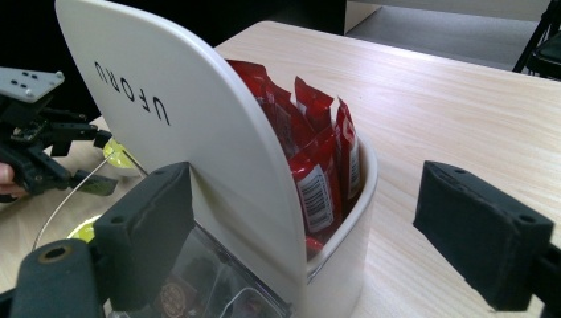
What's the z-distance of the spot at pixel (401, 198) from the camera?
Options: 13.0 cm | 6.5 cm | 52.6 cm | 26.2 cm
26.2 cm
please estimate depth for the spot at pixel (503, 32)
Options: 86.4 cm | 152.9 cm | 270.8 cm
152.9 cm
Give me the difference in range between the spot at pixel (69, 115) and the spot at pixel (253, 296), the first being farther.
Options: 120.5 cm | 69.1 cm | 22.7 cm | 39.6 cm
22.7 cm
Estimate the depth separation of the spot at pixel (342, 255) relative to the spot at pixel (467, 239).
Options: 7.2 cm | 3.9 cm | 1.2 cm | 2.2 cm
3.9 cm
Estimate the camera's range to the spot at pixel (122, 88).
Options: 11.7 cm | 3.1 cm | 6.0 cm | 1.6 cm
11.7 cm
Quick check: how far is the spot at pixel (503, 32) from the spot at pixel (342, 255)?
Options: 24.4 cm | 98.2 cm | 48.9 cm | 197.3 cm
197.3 cm
